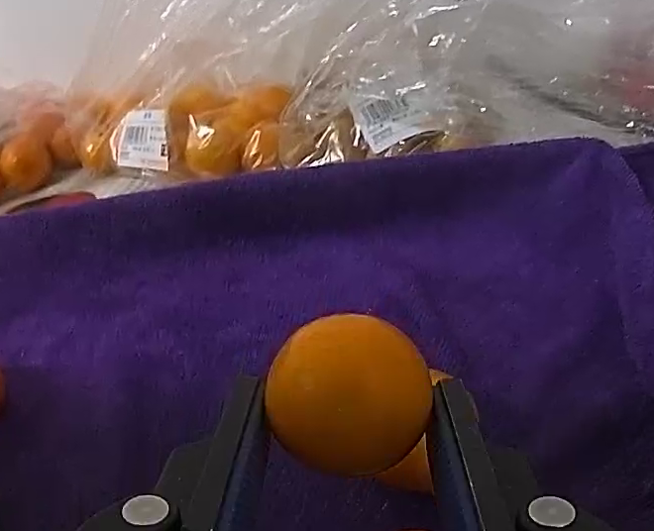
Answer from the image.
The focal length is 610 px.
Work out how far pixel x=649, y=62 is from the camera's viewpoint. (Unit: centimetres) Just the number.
23.9
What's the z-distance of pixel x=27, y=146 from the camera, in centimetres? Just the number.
40.8
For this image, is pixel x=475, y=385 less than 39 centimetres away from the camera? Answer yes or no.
Yes
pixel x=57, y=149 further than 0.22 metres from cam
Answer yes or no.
Yes
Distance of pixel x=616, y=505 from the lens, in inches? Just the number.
5.7
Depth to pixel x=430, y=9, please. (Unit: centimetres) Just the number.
27.1
